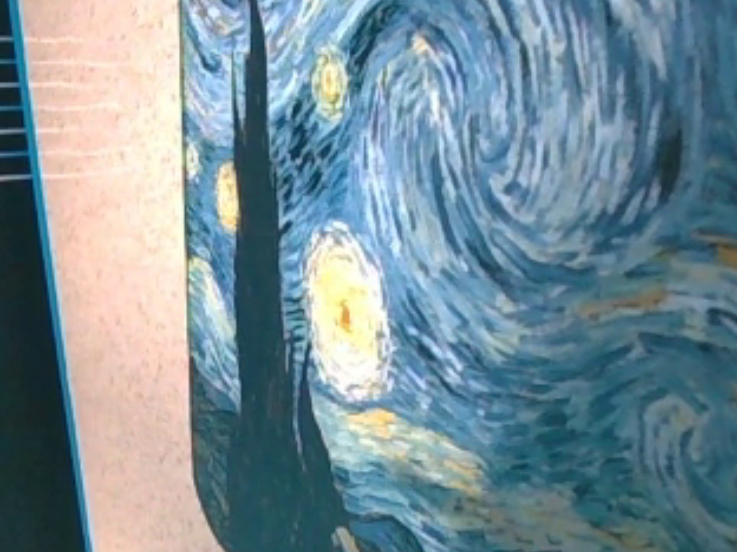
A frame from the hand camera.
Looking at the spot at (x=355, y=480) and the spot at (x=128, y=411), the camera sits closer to the spot at (x=355, y=480).
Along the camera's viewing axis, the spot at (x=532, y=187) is 8.5 centimetres out.
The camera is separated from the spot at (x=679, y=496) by 7.4 centimetres.
